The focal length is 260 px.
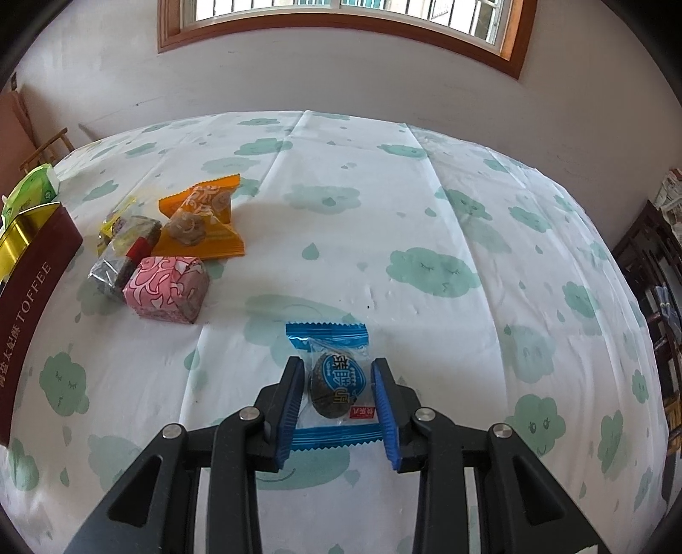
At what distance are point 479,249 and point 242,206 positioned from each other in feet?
0.66

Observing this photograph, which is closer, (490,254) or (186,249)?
(186,249)

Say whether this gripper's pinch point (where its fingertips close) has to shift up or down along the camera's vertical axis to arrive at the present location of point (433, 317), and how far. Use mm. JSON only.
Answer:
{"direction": "up", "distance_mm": 22}

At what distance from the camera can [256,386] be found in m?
0.12

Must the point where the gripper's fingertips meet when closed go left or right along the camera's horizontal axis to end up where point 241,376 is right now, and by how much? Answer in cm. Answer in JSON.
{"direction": "left", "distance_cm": 4.9}

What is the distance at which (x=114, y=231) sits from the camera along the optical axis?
132 millimetres

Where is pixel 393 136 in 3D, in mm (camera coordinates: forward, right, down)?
(331, 85, -234)

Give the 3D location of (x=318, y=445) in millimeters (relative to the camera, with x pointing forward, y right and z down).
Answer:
(94, -7, 61)

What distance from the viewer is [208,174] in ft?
0.75

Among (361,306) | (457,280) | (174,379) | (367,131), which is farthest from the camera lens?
(367,131)

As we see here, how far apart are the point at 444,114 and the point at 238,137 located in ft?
3.08

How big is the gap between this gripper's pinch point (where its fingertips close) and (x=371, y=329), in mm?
30

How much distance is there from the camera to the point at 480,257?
0.19 metres

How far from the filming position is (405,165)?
0.888 ft

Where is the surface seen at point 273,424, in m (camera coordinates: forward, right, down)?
(0.074, -0.020, 0.041)

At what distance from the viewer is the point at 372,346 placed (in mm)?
140

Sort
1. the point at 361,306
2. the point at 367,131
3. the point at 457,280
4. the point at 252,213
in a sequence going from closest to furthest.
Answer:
the point at 361,306, the point at 457,280, the point at 252,213, the point at 367,131

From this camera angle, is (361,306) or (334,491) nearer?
(334,491)

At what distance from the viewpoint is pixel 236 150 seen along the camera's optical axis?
0.26 metres

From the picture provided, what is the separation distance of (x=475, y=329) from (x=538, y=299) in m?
0.09

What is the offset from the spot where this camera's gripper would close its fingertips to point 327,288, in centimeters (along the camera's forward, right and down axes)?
(3.0, -0.7, -4.0)

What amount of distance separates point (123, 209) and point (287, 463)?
27.3cm

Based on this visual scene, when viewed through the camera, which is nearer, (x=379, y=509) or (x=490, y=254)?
(x=379, y=509)

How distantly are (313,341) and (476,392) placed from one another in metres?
0.10

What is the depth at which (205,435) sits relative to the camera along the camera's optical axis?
0.227 ft

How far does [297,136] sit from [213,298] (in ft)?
0.84

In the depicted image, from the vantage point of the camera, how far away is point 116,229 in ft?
0.43
